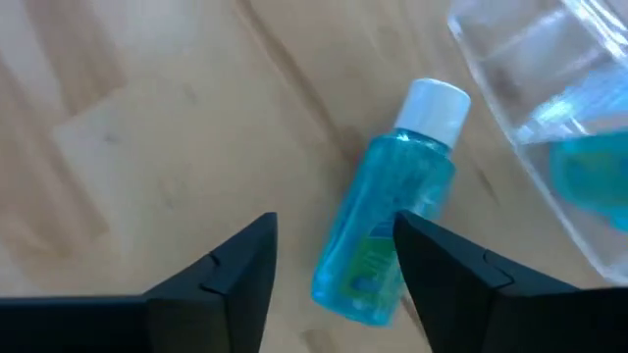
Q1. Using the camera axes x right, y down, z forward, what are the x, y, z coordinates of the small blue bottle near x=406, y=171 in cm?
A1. (3.3, -0.1, 11.2)

